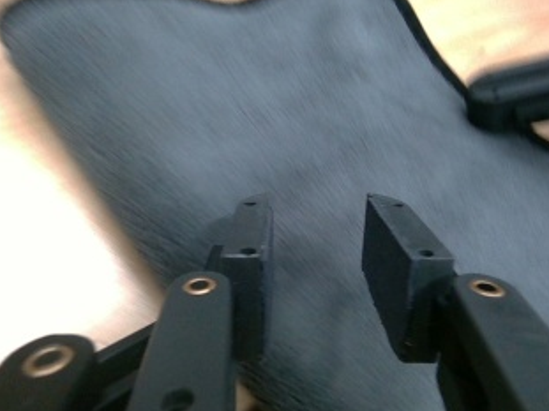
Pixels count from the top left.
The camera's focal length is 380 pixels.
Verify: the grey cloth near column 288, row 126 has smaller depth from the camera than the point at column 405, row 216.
No.
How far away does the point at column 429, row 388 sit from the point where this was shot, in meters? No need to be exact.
About 0.10 m.
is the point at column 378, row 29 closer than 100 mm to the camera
No.
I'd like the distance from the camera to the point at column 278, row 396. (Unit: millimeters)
About 86 mm.
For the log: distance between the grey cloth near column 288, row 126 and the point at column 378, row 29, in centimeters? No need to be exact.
About 10 cm.
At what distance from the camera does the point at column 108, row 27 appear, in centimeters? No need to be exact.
About 14 cm.
